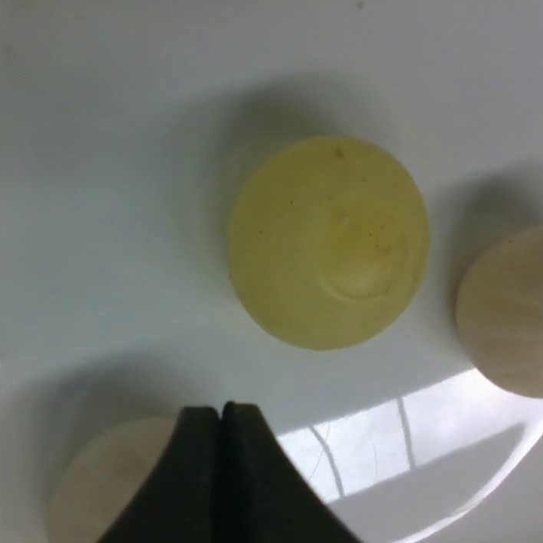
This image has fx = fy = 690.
The yellow-green bun at (328, 224) is approximately 5.1 cm in width.
